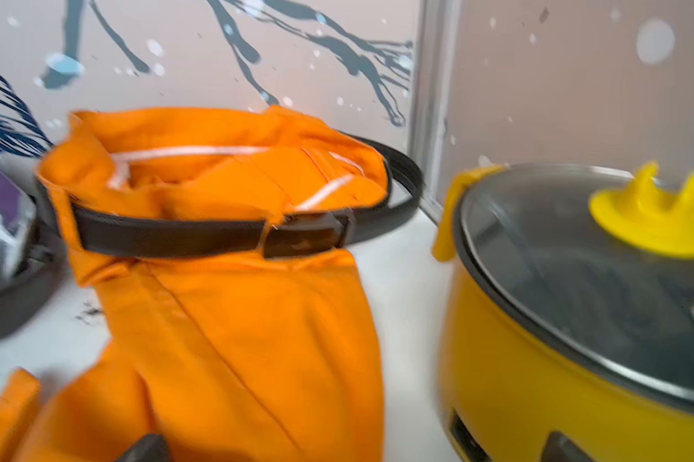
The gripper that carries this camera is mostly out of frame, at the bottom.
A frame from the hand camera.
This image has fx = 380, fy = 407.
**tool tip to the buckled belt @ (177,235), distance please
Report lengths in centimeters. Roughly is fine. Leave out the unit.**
23

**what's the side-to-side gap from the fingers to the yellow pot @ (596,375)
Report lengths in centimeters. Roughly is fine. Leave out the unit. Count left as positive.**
-8

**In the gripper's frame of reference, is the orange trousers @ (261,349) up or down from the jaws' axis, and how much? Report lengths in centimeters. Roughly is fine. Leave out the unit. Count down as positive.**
7

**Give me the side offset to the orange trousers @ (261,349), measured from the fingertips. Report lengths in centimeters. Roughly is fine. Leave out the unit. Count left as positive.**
6

